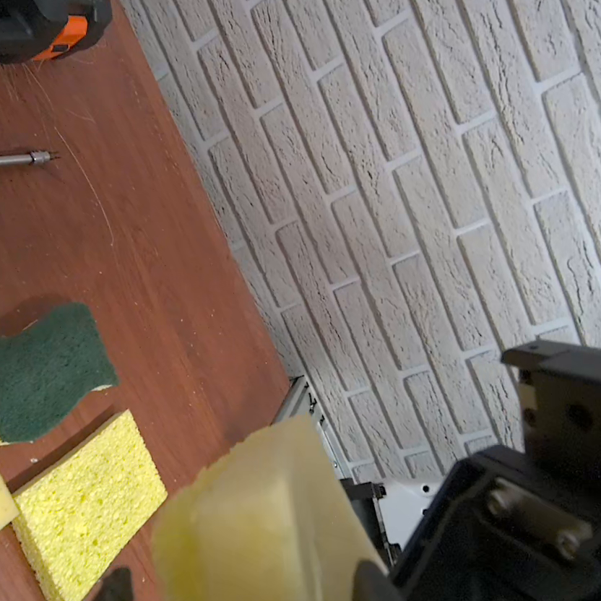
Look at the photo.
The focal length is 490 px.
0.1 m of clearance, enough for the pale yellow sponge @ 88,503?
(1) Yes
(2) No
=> (1)
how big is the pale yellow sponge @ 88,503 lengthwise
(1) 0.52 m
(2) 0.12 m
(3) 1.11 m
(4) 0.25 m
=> (2)
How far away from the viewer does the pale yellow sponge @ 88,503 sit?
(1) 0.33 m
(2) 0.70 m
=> (1)
